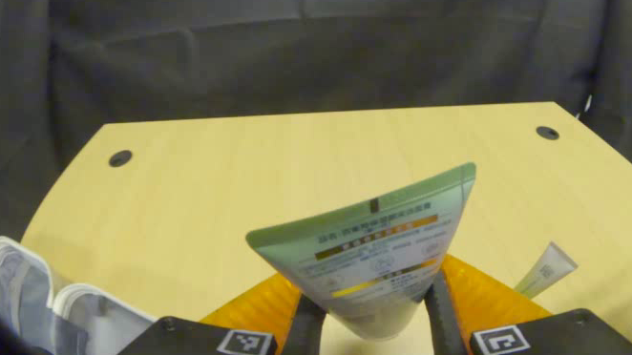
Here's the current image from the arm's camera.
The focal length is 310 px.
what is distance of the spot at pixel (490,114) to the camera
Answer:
Approx. 23.3 inches.
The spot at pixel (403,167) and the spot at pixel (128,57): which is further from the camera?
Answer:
The spot at pixel (128,57).
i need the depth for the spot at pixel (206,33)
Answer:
Approx. 27.4 inches.
